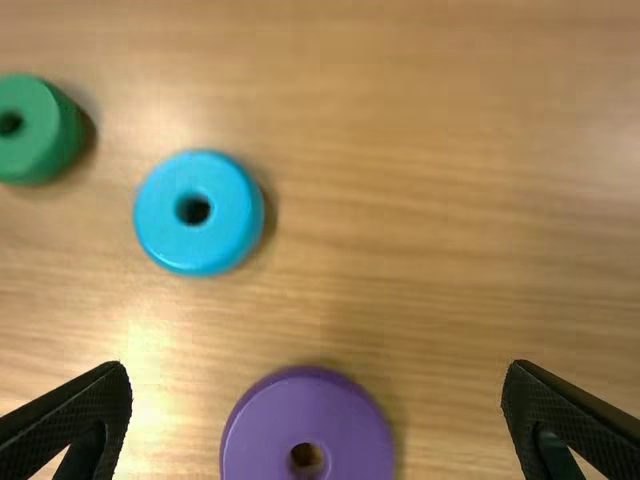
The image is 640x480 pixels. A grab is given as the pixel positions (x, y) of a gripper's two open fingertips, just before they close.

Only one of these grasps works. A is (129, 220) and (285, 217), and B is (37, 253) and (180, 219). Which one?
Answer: A

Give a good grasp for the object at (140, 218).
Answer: [[159, 288], [251, 152]]

